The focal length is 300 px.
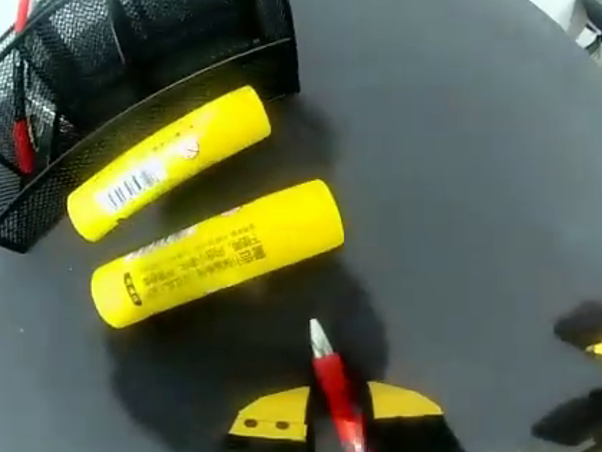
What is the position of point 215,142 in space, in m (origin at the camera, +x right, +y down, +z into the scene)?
(-0.041, -0.039, 0.136)

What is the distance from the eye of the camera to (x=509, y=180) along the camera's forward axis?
14.5 cm

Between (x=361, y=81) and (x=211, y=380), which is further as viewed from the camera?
(x=361, y=81)

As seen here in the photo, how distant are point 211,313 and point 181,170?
6.8 cm

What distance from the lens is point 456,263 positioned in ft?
0.428

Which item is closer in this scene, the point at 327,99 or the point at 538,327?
the point at 538,327

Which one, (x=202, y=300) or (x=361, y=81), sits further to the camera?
(x=361, y=81)

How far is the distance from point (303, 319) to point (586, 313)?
169mm

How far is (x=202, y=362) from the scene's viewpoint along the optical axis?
4.79 inches

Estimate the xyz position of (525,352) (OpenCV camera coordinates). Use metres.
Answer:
(0.112, 0.062, 0.112)

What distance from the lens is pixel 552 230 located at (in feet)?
0.436

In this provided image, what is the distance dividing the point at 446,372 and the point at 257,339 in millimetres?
87

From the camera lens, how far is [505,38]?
0.650 feet

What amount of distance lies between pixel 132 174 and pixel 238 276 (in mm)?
72

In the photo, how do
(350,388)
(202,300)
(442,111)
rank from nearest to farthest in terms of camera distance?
(350,388), (202,300), (442,111)

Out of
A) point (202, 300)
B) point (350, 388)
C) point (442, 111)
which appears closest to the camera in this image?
point (350, 388)

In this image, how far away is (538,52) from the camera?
0.194 m

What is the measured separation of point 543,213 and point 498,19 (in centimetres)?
23.2

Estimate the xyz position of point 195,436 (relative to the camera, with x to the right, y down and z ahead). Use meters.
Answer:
(-0.053, 0.095, 0.109)

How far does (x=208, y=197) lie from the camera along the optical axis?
149 mm

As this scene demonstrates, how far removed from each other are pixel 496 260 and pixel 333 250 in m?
0.084

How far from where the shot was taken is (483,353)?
0.375ft

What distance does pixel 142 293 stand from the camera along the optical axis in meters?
0.113
